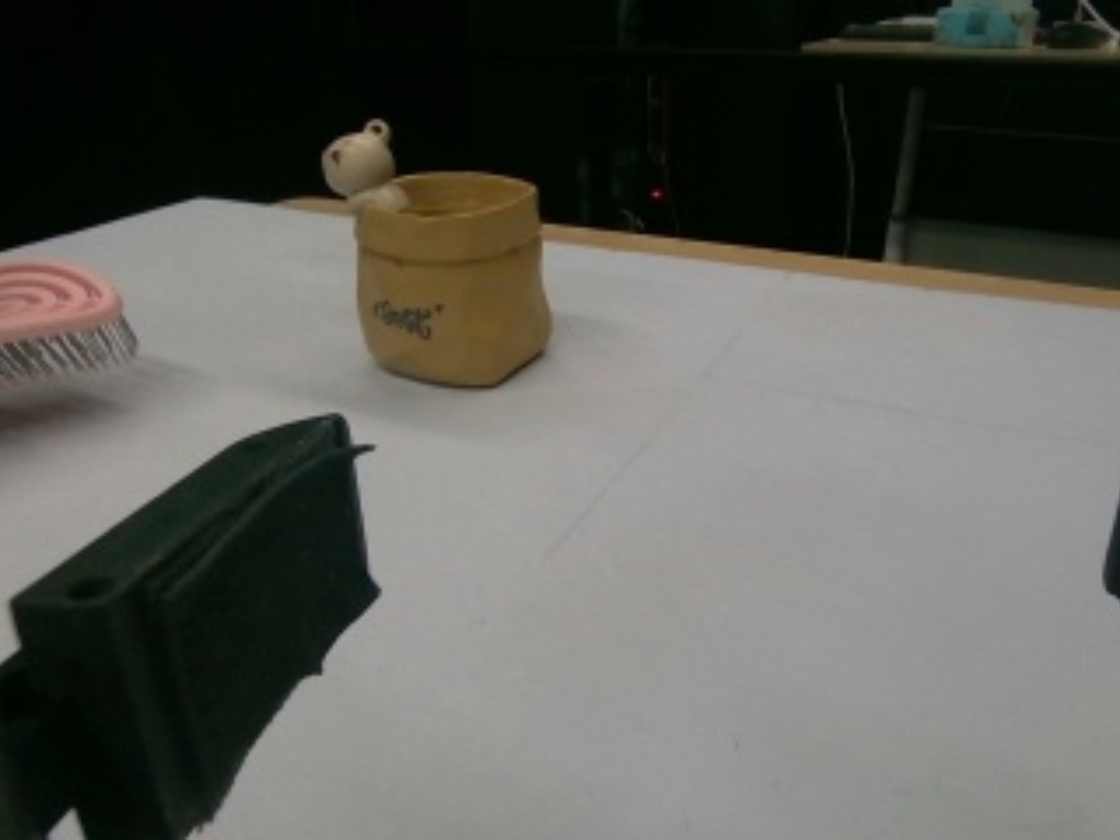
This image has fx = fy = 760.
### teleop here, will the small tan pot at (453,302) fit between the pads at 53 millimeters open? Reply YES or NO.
NO.

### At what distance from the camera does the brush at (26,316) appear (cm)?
28.2 centimeters.

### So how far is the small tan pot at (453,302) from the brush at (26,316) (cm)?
15.5 centimeters.

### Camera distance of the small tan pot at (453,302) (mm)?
309 millimeters.

